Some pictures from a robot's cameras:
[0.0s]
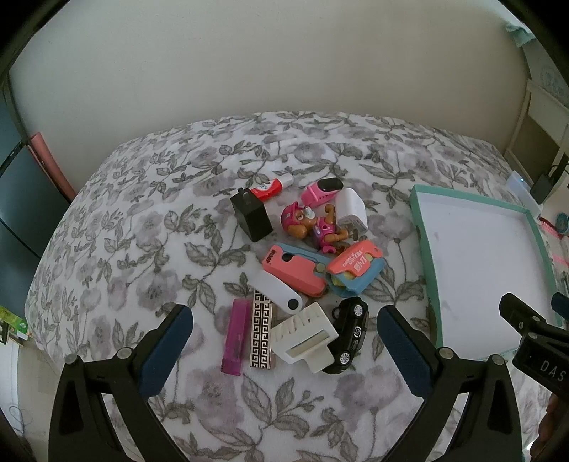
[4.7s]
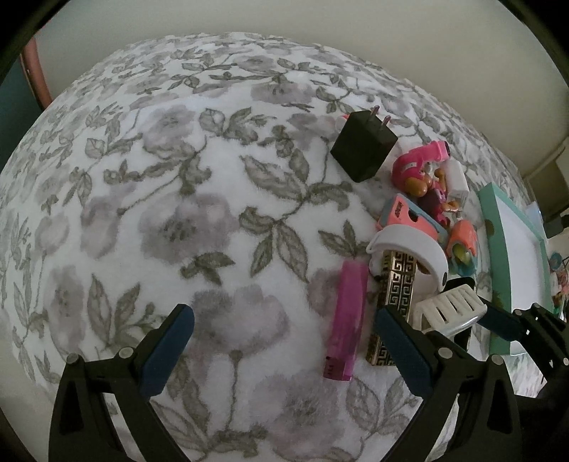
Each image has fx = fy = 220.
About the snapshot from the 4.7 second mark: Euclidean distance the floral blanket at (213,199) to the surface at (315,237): 0.082 meters.
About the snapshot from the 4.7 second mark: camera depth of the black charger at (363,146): 0.154 meters.
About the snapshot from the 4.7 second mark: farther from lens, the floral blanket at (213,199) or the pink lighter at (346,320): The floral blanket.
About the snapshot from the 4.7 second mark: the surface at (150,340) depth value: 0.072 meters.
